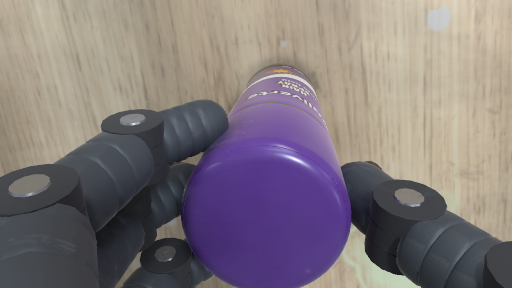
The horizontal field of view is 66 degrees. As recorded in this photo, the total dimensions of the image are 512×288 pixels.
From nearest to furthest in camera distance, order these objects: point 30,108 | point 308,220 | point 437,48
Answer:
1. point 308,220
2. point 437,48
3. point 30,108

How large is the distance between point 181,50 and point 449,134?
185 millimetres

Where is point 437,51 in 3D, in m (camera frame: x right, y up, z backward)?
(0.114, 0.058, -0.250)

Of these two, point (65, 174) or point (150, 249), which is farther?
point (150, 249)

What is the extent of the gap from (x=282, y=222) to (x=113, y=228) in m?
0.044

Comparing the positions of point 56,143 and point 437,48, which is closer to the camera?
point 437,48

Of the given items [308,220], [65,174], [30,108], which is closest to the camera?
[65,174]

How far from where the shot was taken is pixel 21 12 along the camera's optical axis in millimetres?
251

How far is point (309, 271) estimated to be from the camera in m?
0.106

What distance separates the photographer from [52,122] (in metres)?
0.272

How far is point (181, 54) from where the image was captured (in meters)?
0.256

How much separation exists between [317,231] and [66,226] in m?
0.060

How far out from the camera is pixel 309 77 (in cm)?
25.2

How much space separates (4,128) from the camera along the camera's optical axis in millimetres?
275

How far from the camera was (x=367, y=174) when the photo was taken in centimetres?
12.1

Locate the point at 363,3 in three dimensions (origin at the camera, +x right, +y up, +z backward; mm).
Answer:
(66, 86, -243)

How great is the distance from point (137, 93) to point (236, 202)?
0.607ft

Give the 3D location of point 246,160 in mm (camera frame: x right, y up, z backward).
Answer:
(-2, -4, -98)

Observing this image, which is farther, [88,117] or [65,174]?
[88,117]

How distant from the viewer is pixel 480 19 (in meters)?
0.243

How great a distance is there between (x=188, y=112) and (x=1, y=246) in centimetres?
6.0

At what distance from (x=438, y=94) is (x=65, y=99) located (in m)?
0.247

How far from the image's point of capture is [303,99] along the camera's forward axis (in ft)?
0.527
